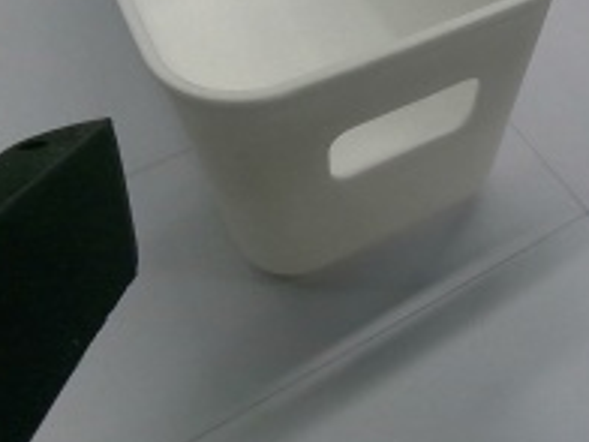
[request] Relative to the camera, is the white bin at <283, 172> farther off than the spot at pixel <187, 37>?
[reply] Nope.
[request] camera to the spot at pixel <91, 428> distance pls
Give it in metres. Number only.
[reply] 0.192
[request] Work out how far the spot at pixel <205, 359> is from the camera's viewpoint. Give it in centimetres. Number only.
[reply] 19.8
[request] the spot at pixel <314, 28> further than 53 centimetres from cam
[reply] Nope.
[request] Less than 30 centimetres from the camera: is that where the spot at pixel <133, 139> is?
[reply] Yep.
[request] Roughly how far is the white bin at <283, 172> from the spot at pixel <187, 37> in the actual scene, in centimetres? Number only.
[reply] 13.6
